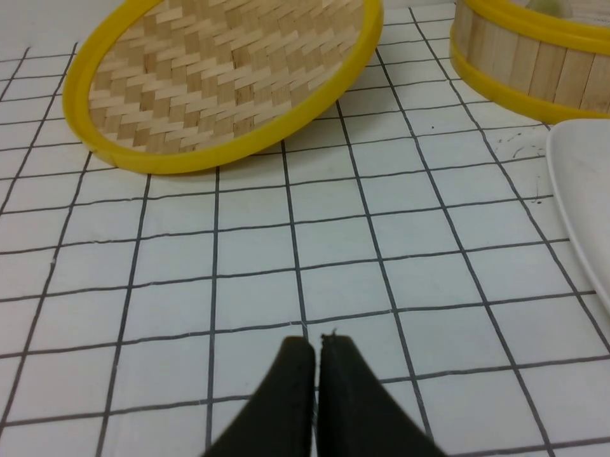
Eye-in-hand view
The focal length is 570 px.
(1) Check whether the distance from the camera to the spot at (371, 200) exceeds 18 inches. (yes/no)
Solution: No.
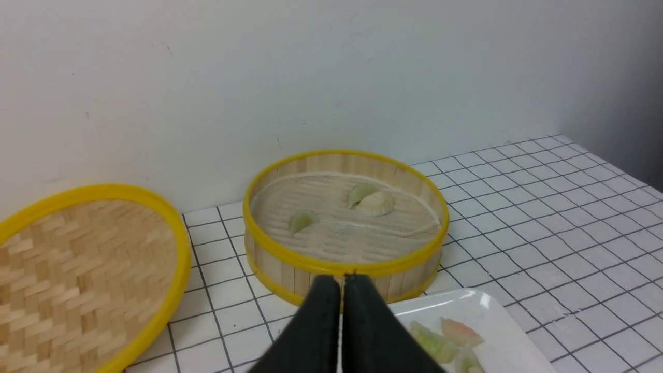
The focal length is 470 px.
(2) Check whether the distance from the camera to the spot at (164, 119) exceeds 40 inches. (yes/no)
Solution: No.
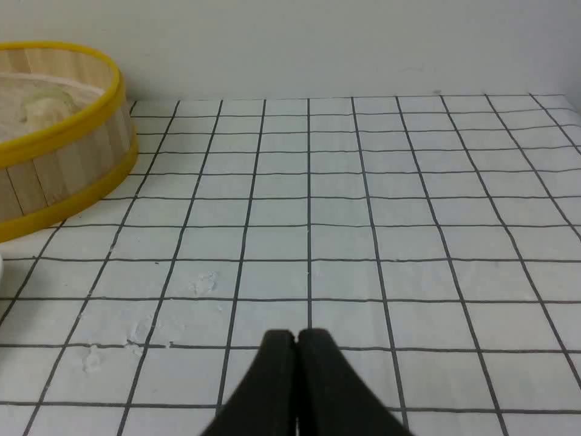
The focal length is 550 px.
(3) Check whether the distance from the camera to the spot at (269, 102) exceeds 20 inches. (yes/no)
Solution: Yes.
